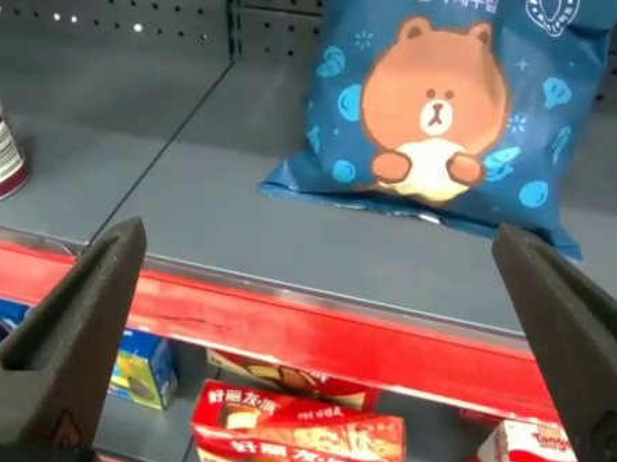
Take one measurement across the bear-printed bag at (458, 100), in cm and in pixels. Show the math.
True size ≈ 17.1 cm
Endpoints: (315, 73), (584, 125)
Apparent size = √((584 - 315)² + (125 - 73)²) = 274 px
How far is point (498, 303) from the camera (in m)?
0.272
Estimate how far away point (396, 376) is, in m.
0.270
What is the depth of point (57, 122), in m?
0.382
